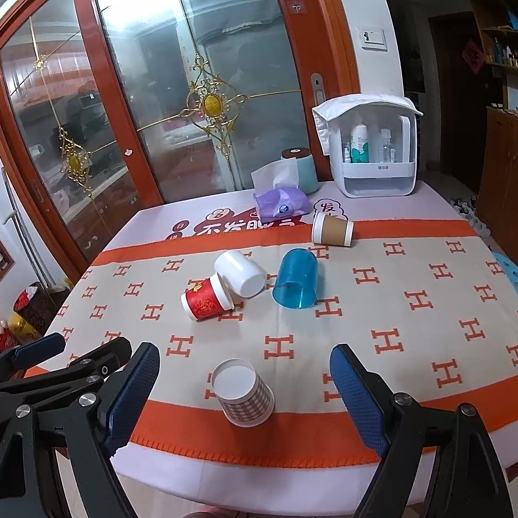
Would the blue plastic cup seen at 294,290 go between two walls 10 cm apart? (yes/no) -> yes
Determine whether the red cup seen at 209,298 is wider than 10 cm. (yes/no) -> no
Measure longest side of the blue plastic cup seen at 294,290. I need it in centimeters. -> 11.1 cm
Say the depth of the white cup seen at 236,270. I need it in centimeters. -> 47.2 cm
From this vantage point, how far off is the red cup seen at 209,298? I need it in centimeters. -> 43.4 cm
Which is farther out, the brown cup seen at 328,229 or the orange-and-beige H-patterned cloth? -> the brown cup
